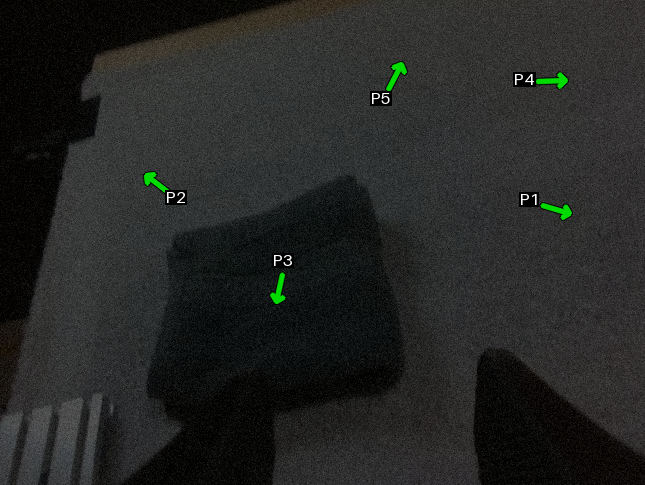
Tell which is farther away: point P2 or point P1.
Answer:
point P2
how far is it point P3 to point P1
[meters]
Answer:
0.165
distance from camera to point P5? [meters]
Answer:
0.466
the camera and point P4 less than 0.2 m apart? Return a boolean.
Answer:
false
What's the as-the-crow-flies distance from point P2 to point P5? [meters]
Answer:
0.205
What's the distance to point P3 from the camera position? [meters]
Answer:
0.324
